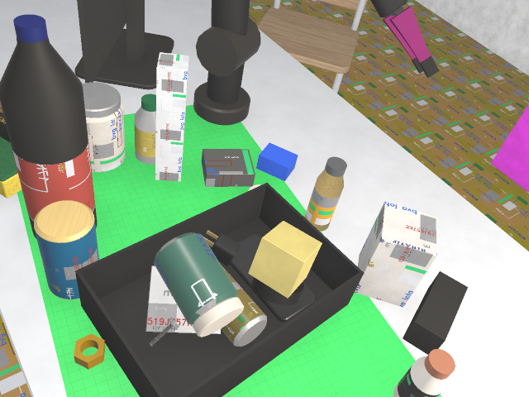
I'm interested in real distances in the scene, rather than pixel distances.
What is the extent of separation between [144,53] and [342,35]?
1.374 m

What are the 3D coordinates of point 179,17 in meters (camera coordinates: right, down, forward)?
(-0.214, -0.455, 1.236)

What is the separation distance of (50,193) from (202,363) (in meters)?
0.282

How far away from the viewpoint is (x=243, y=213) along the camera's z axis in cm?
74.3

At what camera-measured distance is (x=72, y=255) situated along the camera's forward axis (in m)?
0.568

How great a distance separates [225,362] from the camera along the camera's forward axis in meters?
0.602

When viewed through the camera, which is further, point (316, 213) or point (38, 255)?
point (316, 213)

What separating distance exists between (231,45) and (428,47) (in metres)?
2.913

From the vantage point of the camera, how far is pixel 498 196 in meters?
2.324

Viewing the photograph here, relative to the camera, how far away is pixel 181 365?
0.590 meters

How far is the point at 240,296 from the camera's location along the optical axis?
2.007ft

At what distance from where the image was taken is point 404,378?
58.7cm

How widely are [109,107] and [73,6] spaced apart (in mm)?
612

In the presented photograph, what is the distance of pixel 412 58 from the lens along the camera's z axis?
2.547 feet

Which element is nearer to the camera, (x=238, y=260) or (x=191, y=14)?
(x=238, y=260)

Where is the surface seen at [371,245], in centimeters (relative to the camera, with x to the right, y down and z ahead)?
(15.0, 6.5, 68.6)

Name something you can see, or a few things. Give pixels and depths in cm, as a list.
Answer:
- jar [197,283]: 53.8 cm
- box [227,168]: 81.6 cm
